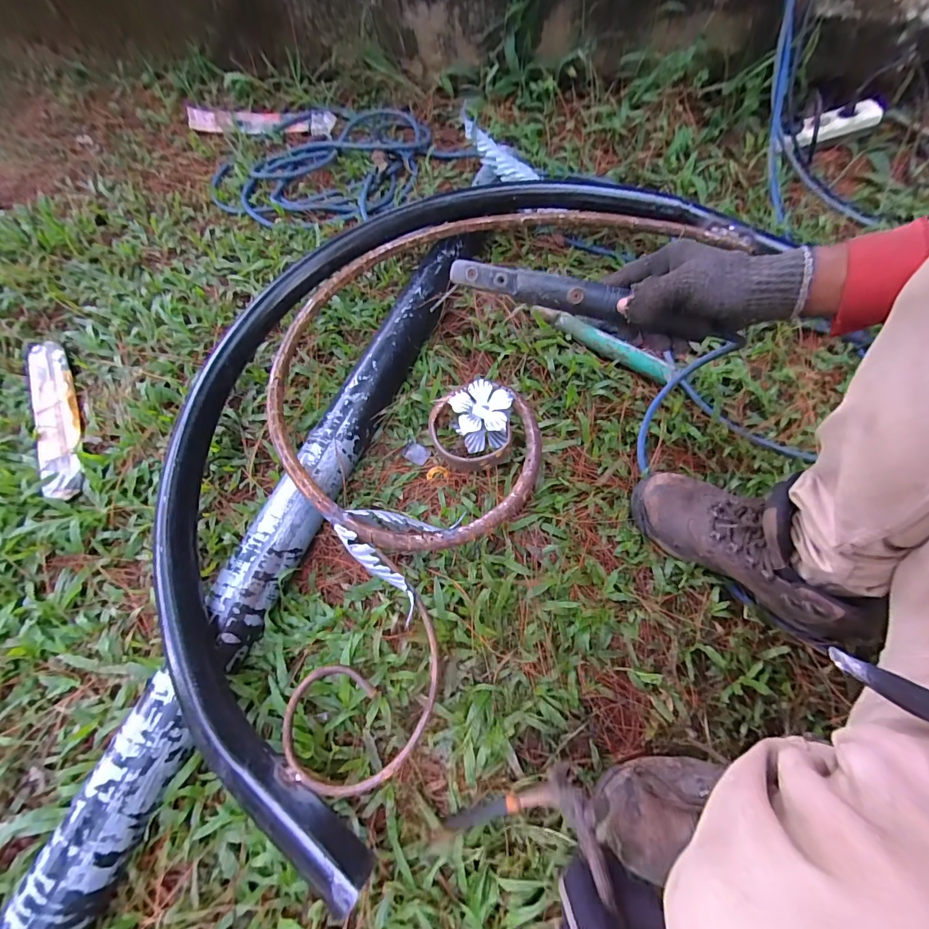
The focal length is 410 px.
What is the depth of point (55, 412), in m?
0.619
